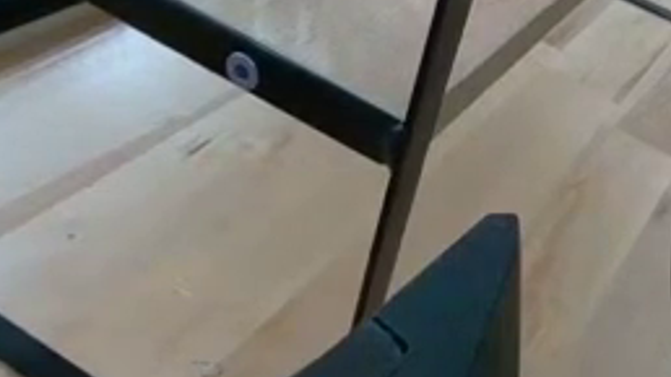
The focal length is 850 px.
Please determine whether the spot at <94, 162> is closer to the camera than the spot at <92, 32>.
yes
Please determine whether the spot at <550, 347> is closer to the camera than the spot at <659, 211>.
yes
Report the depth value at the spot at <641, 235>.
about 35.1 cm
From where this photo was taken, how far away is the spot at <274, 232>?
about 32.7 cm
If I drew a straight line from the spot at <550, 347> to the spot at <641, 235>, how long would it be?
about 8.2 cm
